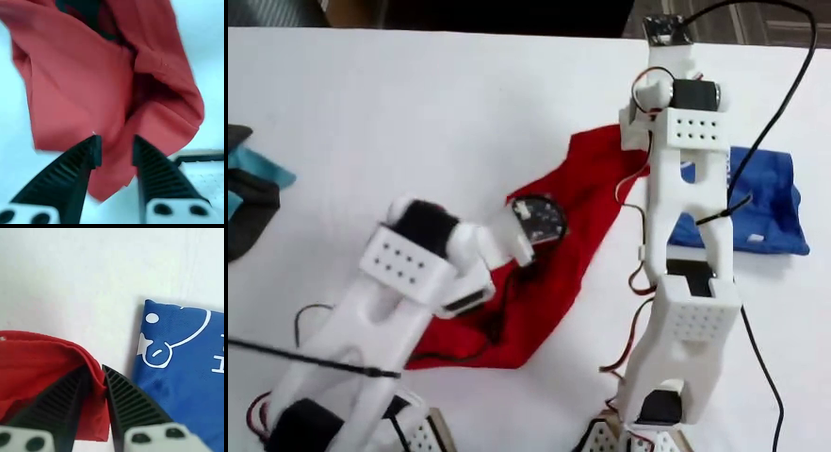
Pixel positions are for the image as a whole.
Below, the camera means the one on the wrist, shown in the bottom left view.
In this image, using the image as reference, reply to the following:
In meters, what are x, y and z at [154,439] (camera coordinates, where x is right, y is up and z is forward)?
(0.015, -0.034, 0.073)

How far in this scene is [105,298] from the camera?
21.0 cm

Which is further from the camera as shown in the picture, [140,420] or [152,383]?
[152,383]

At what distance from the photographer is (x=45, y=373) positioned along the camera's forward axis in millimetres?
151

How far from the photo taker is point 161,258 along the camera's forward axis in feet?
0.687

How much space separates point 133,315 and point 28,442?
162 mm

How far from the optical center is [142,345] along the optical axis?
0.198 meters

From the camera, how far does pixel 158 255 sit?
20.9 cm

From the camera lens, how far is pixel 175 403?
0.196 meters

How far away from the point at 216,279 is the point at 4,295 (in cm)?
21.0

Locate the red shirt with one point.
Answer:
(34, 363)

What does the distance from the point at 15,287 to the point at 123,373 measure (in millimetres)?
137

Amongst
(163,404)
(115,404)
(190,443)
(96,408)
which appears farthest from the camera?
(163,404)

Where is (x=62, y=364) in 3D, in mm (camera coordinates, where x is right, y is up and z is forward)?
(-35, -17, 149)

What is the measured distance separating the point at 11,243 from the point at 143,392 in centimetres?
19.1

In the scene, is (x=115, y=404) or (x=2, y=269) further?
(x=2, y=269)

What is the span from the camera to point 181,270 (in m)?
0.211

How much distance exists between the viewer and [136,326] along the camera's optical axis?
0.213 m
